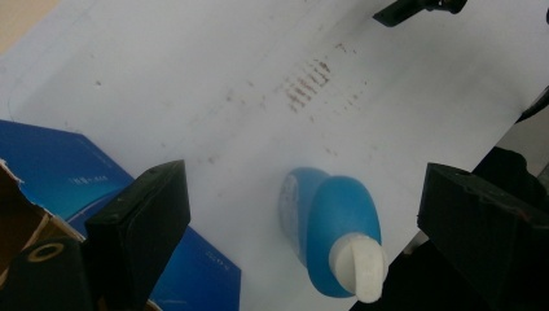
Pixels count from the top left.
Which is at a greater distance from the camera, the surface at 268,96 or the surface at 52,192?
Probably the surface at 268,96.
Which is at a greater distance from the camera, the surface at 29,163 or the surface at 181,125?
Probably the surface at 181,125.
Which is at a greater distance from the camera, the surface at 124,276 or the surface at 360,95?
Probably the surface at 360,95.
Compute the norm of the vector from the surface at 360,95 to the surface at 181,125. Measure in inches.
Best guess: 8.8 inches.
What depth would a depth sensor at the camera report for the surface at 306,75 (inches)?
Approximately 13.7 inches.
